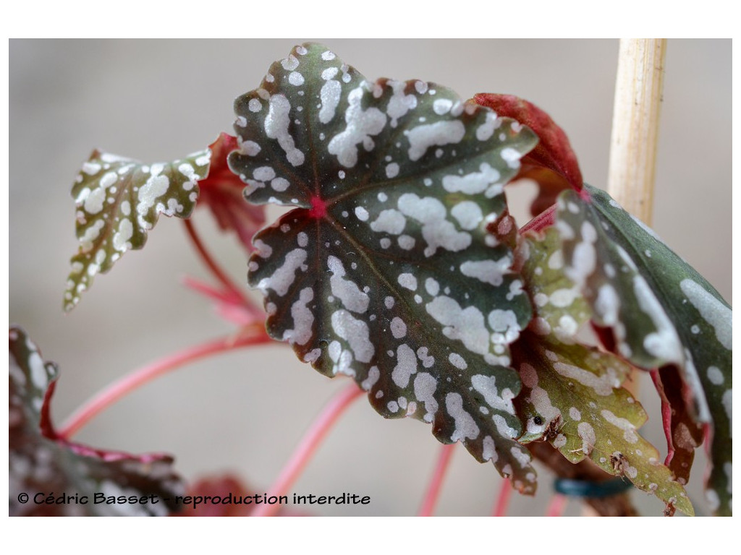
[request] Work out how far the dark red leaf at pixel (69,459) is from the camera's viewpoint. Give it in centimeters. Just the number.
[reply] 15.2
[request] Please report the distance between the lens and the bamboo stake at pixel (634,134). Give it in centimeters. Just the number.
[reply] 13.3
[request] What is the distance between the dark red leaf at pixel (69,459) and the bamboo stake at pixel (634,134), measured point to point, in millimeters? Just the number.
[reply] 108
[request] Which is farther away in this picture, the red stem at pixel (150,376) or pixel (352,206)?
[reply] red stem at pixel (150,376)
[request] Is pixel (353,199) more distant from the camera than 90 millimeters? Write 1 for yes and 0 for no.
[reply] 1
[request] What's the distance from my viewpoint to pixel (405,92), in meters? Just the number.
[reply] 0.113
